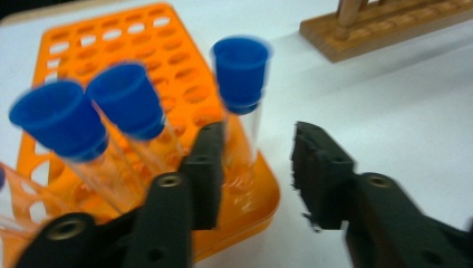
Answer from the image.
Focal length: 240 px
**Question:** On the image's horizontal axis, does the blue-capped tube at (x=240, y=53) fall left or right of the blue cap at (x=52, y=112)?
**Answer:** Right.

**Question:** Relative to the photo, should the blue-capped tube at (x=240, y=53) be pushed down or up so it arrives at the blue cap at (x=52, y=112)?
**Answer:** Down.

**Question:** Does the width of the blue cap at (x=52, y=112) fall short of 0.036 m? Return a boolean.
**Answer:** True

